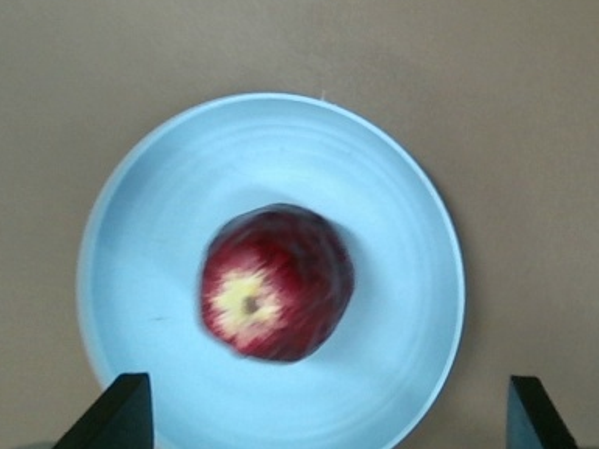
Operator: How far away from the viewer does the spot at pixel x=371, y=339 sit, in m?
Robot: The spot at pixel x=371, y=339 sits about 0.319 m away.
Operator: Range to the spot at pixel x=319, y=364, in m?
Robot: About 0.328 m.
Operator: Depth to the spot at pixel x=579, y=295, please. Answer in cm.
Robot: Around 30.0 cm.
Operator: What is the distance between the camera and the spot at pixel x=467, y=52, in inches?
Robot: That's 12.0 in.
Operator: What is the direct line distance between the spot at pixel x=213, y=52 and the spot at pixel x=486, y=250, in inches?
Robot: About 7.2 in apart.
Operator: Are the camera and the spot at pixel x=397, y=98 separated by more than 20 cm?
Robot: Yes
